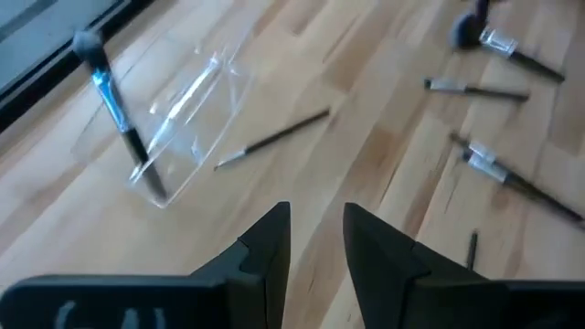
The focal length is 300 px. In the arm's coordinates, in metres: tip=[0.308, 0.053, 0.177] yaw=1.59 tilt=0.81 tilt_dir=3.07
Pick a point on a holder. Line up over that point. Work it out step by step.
Holder: pixel (183, 119)
Spot straight below the gripper: (289, 275)
Offset right in the picture ~ -0.116 m
Offset up in the picture ~ 0.156 m
Picture right, in the arm's axes = (cos(yaw), sin(yaw)) = (cos(1.59), sin(1.59)) = (-0.019, 1.000)
Picture up, in the arm's axes = (-sin(yaw), cos(yaw)) = (-1.000, -0.019)
Move = offset right * picture right + offset up * picture up = -0.116 * (-0.019, 1.000) + 0.156 * (-1.000, -0.019) = (-0.154, -0.119) m
Target = tip + move = (0.308, 0.053) + (-0.154, -0.119) = (0.154, -0.066) m
Length of the move = sqrt((-0.154)**2 + (-0.119)**2) = 0.195 m
Lined up already (within 0.02 m)? 0.195 >= 0.02, so no
